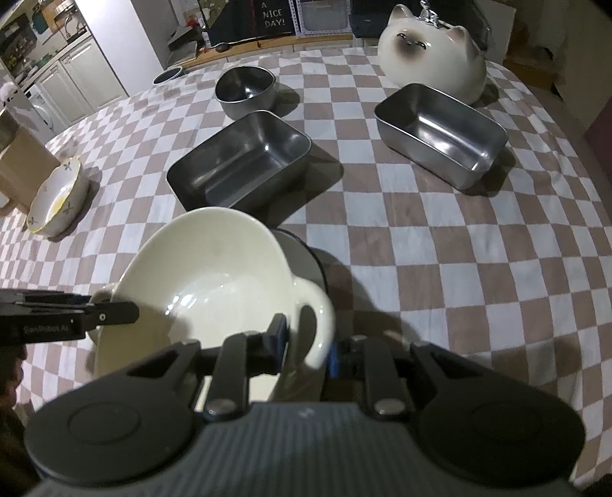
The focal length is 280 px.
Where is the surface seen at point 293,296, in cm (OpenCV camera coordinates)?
(-0.6, 1.8, 13.5)

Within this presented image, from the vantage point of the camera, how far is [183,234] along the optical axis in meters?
0.196

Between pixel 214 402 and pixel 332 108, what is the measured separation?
375 mm

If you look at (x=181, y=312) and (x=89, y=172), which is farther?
(x=89, y=172)

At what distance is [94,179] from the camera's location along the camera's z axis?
0.366 meters

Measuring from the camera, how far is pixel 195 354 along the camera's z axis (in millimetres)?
80

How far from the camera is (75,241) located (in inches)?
12.34

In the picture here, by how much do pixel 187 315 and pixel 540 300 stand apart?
0.313 metres

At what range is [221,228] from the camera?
184 millimetres

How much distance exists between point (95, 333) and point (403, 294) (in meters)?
0.263

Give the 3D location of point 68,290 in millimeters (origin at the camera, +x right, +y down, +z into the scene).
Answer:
(-319, 41, 280)

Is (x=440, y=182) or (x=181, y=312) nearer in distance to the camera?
(x=181, y=312)

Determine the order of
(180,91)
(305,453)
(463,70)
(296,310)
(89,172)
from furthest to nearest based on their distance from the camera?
(180,91)
(89,172)
(463,70)
(296,310)
(305,453)

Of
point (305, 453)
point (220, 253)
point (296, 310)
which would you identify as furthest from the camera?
point (220, 253)

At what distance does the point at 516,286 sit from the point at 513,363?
7.2 centimetres

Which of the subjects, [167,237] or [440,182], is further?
[440,182]

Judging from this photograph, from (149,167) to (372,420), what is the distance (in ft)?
1.359

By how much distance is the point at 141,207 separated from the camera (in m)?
0.316

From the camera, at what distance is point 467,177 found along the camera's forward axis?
231 mm

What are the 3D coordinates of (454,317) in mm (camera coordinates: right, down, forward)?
(123, 48, 211)

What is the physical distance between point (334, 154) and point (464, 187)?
14.7 centimetres

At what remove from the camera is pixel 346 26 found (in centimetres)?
141.2

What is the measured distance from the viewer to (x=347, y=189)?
0.281 meters
